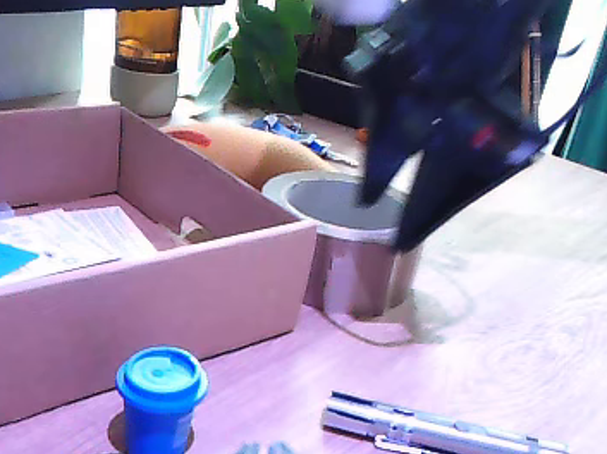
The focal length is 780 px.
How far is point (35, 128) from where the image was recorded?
0.501 meters

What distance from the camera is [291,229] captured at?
39.6 cm

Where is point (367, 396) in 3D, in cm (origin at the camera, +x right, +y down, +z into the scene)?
(3.3, 8.6, 39.2)

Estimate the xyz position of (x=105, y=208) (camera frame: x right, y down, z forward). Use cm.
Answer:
(-13.7, -1.3, 53.5)

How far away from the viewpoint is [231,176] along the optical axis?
45.7 centimetres

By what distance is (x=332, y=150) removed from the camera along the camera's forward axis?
0.741 meters

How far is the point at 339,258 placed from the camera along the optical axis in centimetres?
44.9

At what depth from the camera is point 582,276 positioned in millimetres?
576

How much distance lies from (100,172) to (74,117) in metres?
0.046

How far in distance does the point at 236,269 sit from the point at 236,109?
0.462 metres

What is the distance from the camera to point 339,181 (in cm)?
51.3

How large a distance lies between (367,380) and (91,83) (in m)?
0.521

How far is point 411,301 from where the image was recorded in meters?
0.494

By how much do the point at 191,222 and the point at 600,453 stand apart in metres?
0.269

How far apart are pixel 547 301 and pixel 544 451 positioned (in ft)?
0.629

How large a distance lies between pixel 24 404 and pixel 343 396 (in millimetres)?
146

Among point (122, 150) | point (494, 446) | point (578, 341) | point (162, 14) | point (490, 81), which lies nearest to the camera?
point (494, 446)

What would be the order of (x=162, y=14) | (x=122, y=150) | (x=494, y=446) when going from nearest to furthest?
(x=494, y=446), (x=122, y=150), (x=162, y=14)

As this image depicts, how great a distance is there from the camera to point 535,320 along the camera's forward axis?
501 mm

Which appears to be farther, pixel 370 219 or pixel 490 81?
pixel 370 219

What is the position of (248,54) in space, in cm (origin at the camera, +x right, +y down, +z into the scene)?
(-5.7, -17.7, 81.9)

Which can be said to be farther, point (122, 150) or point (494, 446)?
point (122, 150)

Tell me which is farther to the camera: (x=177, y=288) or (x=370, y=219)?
(x=370, y=219)
